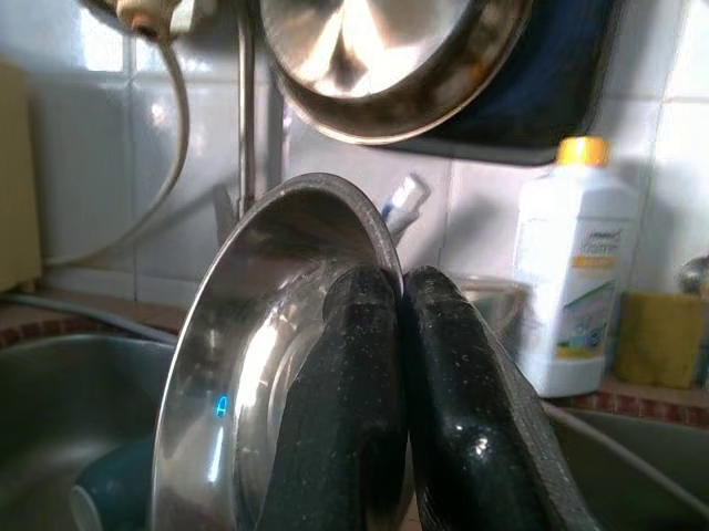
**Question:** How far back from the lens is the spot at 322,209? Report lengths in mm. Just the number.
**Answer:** 156

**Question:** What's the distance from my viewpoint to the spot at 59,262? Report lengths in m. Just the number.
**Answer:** 0.566

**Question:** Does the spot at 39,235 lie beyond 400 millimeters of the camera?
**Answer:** yes

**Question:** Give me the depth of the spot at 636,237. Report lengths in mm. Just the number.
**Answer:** 440

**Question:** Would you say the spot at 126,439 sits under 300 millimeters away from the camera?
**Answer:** no

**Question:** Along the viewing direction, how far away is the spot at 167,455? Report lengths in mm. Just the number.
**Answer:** 186

